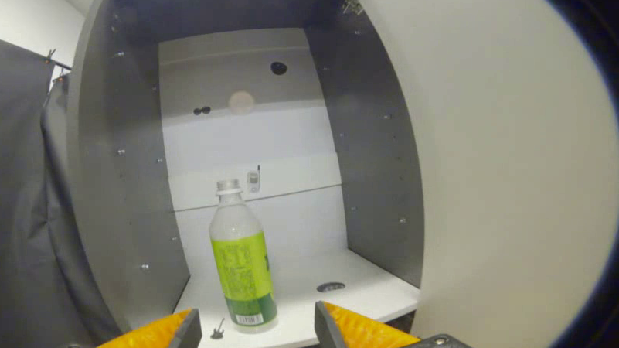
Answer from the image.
Query: How big is the depth gap between the surface at (288, 258) and the cabinet located at (120, 153), in mm?
Result: 289 mm
Query: From the camera's point of view, which is nearer: the surface at (232, 315) or the surface at (381, 156)?
Result: The surface at (232, 315)
Query: Along the viewing direction, how far away is the surface at (280, 141), in mm?
Result: 541 mm
Query: Identify whichever of the surface at (337, 295) and the surface at (355, 191) lies farther from the camera.
Result: The surface at (355, 191)
Query: Say the depth of the surface at (186, 14). [mm]
Result: 370 mm
Query: Can you measure the cabinet located at (120, 153) to the surface at (232, 315), in mm?
Result: 288 mm
